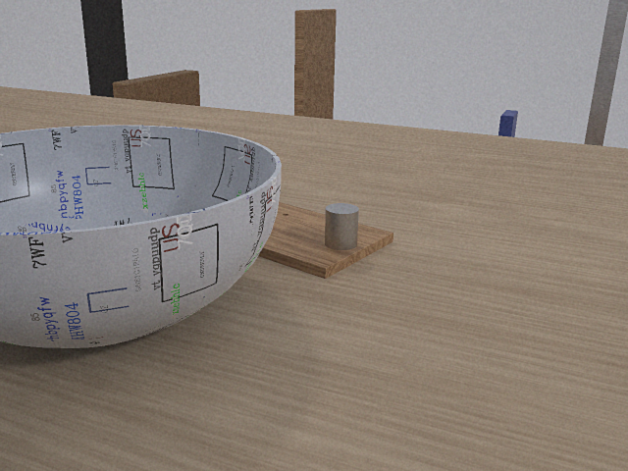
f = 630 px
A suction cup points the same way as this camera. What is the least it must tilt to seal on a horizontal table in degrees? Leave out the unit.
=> 69
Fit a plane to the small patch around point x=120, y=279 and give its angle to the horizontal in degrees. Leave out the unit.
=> 79
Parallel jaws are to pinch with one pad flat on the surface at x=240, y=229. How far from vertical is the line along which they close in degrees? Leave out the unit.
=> 83
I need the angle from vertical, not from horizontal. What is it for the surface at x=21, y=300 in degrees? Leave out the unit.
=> 16
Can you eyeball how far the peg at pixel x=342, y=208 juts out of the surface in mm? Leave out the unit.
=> 32
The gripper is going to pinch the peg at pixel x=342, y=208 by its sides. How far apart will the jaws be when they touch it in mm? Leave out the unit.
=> 28
